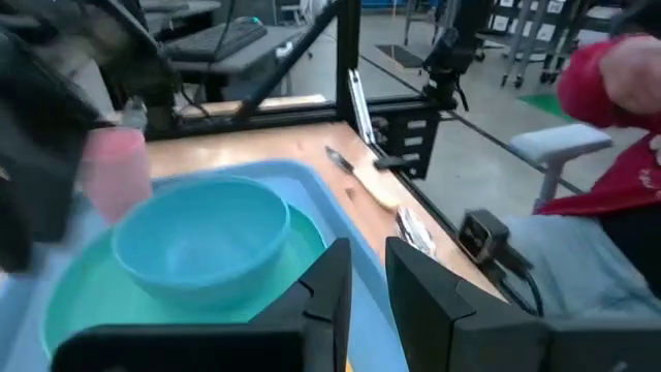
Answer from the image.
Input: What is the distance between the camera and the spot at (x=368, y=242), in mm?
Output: 375 mm
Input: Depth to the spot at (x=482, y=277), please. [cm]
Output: 36.8 cm
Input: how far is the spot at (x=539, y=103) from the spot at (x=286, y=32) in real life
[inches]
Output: 127.2 in
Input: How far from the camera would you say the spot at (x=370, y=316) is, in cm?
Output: 32.0 cm
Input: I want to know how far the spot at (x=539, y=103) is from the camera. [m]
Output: 3.467 m
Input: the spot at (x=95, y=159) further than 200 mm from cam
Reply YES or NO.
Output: YES
